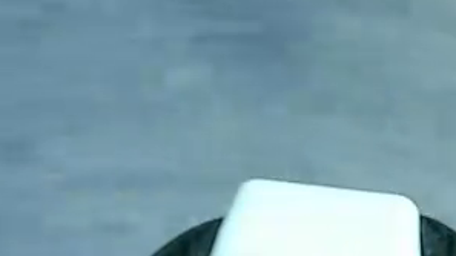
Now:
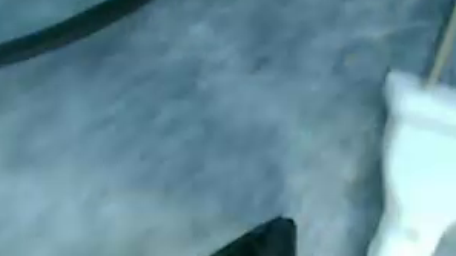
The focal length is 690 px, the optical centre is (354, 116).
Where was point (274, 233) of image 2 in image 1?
on the gripper
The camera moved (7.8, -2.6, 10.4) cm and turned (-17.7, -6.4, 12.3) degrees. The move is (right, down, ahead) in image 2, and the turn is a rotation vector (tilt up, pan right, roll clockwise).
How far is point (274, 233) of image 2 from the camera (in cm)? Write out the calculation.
Same point in image 1: it moves with the camera, so can't triangulate
Depth by eye ≈ 11.4 cm
